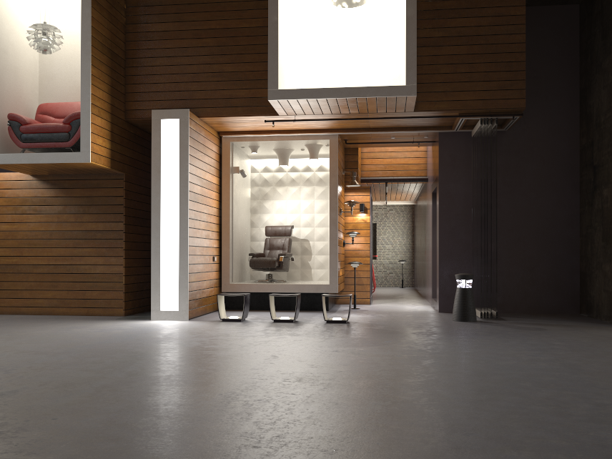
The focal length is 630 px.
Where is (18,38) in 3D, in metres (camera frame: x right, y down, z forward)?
(-4.33, -2.87, 9.64)

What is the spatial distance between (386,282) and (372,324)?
1153cm

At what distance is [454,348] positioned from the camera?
637 cm

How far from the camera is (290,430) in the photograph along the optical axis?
3332mm

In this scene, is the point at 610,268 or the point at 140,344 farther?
the point at 610,268

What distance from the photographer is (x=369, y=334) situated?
298 inches

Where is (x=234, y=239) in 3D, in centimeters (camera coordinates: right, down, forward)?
(-127, 17, 1129)

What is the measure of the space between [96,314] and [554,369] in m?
7.09

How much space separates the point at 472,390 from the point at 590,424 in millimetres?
976

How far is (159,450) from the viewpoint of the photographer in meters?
2.97

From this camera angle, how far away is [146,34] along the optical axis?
994cm

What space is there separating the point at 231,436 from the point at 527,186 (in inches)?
335

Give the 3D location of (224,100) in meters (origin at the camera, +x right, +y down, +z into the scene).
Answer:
(-1.24, -1.97, 9.74)

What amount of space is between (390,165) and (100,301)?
6.85 metres

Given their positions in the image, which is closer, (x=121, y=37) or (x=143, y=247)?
(x=121, y=37)

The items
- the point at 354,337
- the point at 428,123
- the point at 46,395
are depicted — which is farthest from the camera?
the point at 428,123

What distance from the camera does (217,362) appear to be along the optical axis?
18.1ft

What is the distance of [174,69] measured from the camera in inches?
388

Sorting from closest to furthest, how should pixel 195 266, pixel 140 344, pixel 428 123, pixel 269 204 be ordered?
pixel 140 344 → pixel 195 266 → pixel 428 123 → pixel 269 204

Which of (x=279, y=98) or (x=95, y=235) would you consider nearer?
(x=279, y=98)

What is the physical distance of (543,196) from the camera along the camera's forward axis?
10447mm

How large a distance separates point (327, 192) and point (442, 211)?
8.62 ft

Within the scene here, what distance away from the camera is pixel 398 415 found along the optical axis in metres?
3.64
